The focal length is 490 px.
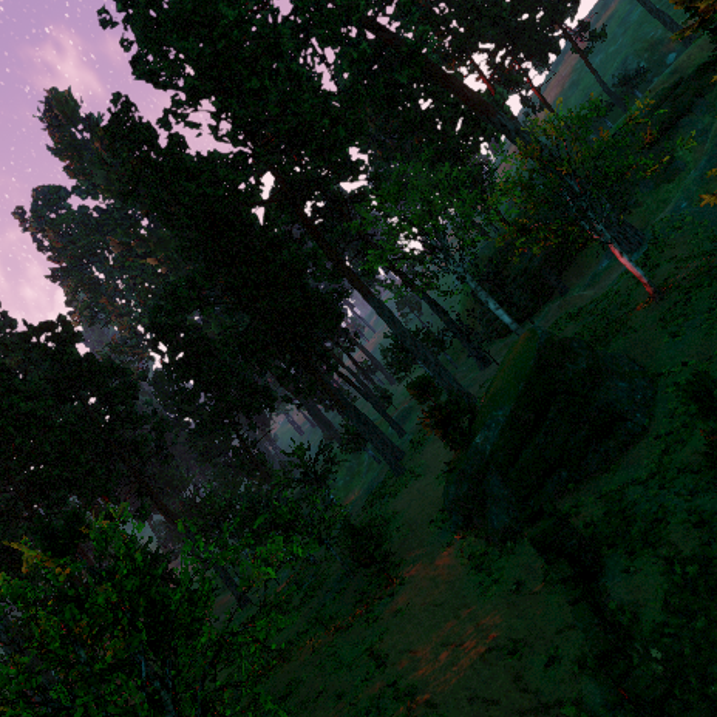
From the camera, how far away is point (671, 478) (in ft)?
51.4

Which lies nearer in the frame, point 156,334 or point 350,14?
point 350,14

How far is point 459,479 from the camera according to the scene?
20925 millimetres

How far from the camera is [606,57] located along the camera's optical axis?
72371mm

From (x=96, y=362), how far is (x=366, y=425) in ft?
82.4

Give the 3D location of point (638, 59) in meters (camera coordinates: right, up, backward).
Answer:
(33.99, 36.53, -62.53)

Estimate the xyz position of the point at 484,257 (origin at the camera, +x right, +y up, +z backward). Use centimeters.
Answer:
(1330, 1085, -5403)

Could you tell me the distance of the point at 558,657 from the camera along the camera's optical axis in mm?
13245

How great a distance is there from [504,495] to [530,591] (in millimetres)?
3764

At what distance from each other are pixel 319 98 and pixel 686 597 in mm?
36028

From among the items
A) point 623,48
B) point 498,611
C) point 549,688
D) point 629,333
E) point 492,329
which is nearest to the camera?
point 549,688

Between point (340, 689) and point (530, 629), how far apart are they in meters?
7.76

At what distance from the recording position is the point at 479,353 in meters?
43.8

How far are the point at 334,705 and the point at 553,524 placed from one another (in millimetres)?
10502

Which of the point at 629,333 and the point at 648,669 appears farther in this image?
the point at 629,333

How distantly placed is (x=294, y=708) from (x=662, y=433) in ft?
55.5

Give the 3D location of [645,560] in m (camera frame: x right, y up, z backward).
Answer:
(7.58, -5.38, -13.68)

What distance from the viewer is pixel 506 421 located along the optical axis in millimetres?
19091

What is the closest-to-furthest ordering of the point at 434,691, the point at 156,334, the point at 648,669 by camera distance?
the point at 648,669 < the point at 434,691 < the point at 156,334

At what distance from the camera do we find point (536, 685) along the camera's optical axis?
13013 millimetres

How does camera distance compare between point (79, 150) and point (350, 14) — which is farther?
point (79, 150)

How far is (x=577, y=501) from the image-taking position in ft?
58.7

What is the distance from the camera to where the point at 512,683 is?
1335cm
